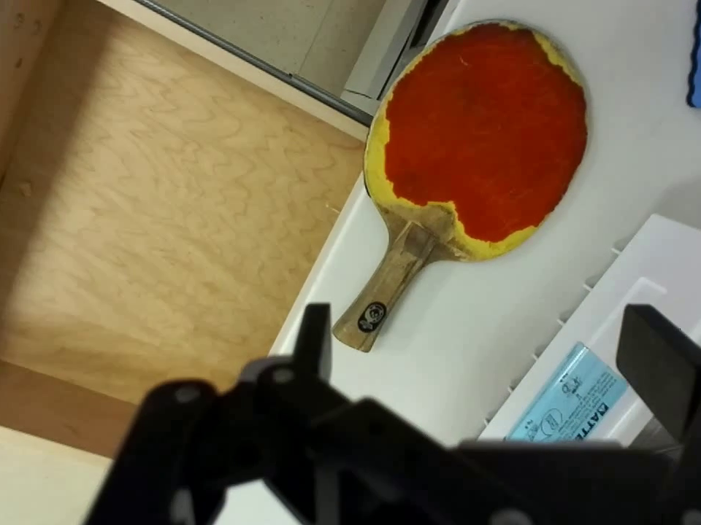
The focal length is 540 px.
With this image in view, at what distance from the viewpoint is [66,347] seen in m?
0.568

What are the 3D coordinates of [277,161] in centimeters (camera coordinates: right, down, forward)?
(-7.1, -9.9, 52.9)

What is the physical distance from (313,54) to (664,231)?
0.968 metres

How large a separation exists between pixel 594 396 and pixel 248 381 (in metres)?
0.328

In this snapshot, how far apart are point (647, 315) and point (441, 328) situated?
294mm

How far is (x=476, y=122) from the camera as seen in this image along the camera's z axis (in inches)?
14.74

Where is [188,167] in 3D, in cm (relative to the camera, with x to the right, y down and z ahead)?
(-15.5, -9.2, 52.3)

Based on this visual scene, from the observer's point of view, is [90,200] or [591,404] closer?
[591,404]

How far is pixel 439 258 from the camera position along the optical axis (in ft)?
1.279

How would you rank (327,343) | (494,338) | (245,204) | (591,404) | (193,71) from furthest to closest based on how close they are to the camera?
(245,204) → (193,71) → (494,338) → (591,404) → (327,343)

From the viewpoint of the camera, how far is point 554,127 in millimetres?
387

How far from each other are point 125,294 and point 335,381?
25.8 cm

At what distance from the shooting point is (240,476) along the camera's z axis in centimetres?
11.4

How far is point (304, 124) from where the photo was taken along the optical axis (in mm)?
519

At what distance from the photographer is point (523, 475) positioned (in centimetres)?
8.7

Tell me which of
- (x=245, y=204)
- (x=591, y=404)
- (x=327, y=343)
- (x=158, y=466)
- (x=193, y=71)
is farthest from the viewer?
(x=245, y=204)

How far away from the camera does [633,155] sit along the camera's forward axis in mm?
413

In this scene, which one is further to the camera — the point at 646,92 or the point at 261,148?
the point at 261,148

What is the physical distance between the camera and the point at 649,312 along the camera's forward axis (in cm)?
14.4

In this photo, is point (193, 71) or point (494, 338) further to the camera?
point (193, 71)

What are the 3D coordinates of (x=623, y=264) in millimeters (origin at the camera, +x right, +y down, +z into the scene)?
(213, 1, 409)

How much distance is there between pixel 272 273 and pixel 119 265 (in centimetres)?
15.1

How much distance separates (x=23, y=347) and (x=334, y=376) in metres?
0.346
